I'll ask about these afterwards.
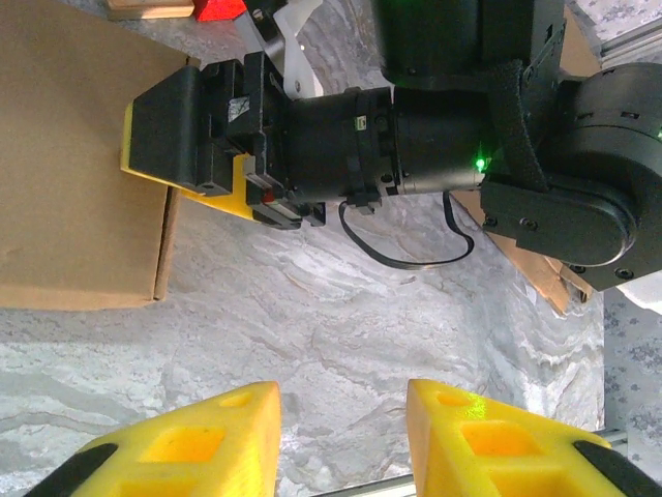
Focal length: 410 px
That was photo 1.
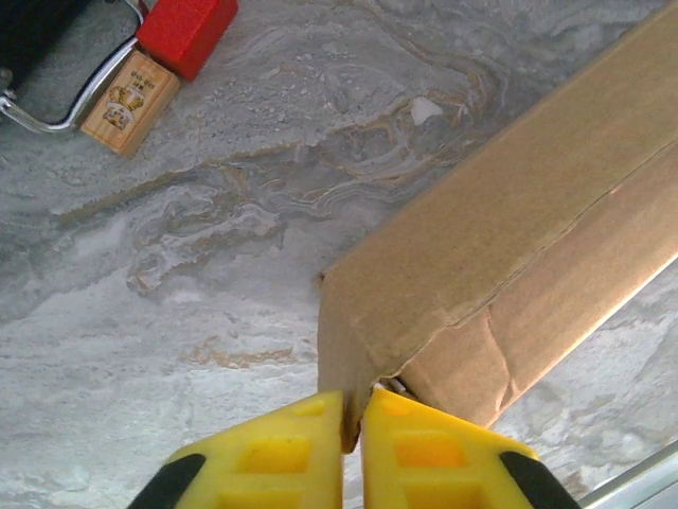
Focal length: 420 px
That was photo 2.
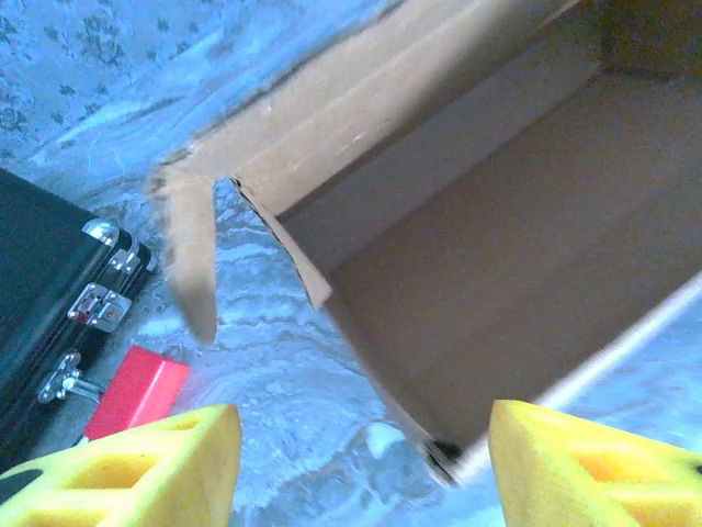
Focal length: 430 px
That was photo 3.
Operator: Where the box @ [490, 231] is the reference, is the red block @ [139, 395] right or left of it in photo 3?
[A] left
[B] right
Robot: A
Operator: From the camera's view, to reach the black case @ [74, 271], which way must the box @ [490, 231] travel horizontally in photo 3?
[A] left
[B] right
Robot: A
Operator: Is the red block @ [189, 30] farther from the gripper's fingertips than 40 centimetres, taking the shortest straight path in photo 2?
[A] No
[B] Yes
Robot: A
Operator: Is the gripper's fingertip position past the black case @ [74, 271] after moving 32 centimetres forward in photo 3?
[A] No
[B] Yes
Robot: B
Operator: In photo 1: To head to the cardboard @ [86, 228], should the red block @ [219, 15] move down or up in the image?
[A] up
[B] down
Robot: B
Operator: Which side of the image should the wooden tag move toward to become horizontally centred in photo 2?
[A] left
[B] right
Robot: B
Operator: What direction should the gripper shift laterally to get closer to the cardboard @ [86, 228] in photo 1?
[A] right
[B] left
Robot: B
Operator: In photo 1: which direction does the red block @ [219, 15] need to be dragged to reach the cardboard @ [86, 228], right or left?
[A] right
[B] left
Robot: B
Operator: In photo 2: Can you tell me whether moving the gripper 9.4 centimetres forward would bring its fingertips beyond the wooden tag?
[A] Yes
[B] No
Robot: B
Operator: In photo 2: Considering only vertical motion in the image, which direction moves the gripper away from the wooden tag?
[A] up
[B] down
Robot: B
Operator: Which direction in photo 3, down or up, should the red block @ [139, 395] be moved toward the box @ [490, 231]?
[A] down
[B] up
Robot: B
